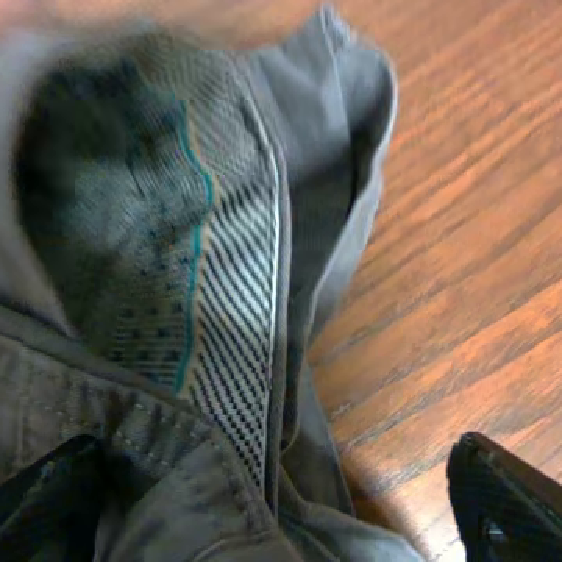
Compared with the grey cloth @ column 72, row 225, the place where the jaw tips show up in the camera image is lower.
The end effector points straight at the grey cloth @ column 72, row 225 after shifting 2.9 in to the left and 0.4 in up.
